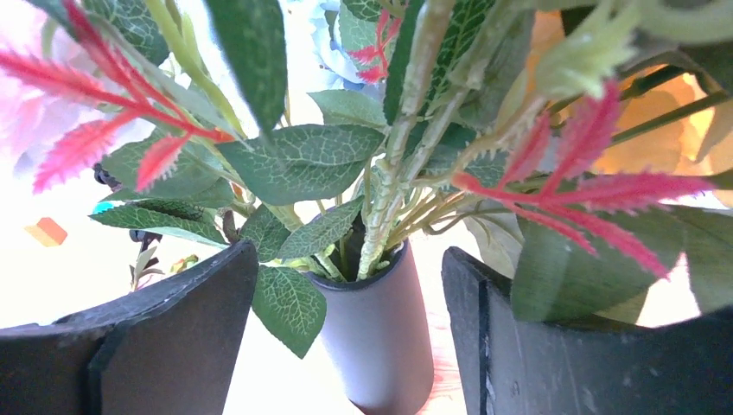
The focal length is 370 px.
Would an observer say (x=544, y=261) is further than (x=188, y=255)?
No

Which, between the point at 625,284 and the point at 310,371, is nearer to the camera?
the point at 625,284

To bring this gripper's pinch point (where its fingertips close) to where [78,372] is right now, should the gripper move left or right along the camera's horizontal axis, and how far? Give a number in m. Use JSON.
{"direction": "left", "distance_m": 0.039}

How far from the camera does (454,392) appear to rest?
0.355 meters

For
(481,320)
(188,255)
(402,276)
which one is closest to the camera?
(481,320)

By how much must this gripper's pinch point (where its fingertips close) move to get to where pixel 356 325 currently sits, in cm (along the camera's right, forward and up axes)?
(0.2, 8.3, -5.7)

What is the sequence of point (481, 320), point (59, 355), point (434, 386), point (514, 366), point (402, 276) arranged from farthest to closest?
point (434, 386)
point (402, 276)
point (481, 320)
point (514, 366)
point (59, 355)

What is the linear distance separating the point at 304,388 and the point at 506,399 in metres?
0.334

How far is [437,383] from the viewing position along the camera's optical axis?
0.362 meters

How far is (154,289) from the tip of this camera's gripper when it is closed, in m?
0.072

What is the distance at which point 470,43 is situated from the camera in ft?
0.231

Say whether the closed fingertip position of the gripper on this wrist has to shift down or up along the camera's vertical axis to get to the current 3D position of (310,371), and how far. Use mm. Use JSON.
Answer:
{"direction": "down", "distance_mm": 152}

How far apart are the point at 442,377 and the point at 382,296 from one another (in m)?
0.200

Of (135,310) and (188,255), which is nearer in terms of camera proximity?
(135,310)

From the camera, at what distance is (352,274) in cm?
21.4

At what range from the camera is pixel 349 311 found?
22.2 cm

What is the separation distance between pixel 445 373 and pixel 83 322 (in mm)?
359

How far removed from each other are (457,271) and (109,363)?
0.311 ft

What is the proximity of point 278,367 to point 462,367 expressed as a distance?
319 millimetres

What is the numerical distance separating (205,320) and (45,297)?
56.9cm

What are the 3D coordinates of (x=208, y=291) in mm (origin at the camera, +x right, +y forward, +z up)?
(-44, 105, -25)

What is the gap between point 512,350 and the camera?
7.7cm

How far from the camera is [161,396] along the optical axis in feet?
0.267

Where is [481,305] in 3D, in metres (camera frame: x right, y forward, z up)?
(0.031, 0.097, -0.026)

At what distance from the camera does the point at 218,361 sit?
11.1cm

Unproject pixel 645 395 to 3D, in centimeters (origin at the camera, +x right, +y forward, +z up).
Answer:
(3.5, 4.5, -2.3)

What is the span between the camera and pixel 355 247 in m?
0.210
